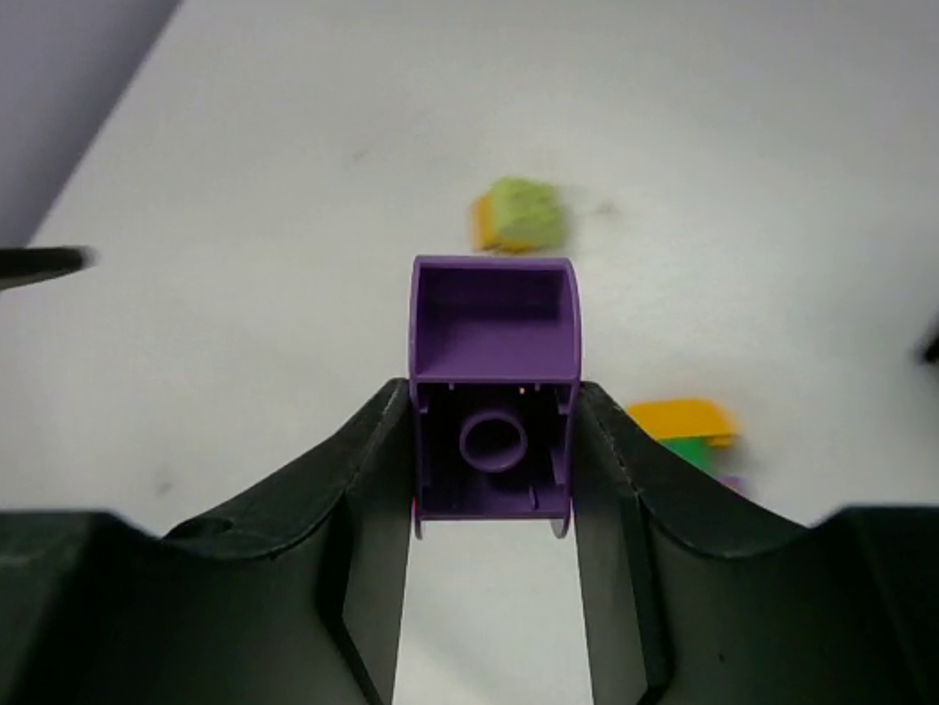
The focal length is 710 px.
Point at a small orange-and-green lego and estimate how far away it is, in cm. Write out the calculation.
Pixel: (517, 219)
Opposite edges: (473, 215), (562, 215)
Span in pixels = 562 - 473 = 89 px
Physical span ~ 5.3 cm
Distance from the camera = focal length * physical span / span in pixels = 710 * 5.3 / 89 = 42.3 cm
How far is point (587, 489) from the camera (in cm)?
11.1
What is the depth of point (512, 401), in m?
0.142
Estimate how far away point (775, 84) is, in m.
0.412
